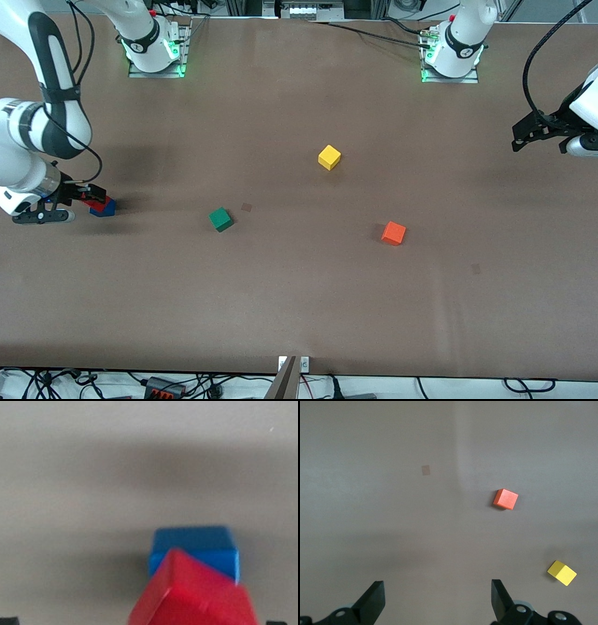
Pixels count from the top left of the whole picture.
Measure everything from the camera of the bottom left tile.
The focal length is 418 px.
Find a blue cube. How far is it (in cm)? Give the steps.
Position in the image: (195, 547)
Edges: (151, 547), (239, 554)
Apparent span = √((239 - 151)² + (554 - 547)²) = 88 px
True span ≈ 5.1 cm
Distance = focal length · true span / apparent span = 418 · 5.1 / 88 = 24.2 cm
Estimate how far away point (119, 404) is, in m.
0.261
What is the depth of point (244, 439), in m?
0.264
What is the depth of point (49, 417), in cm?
26.3
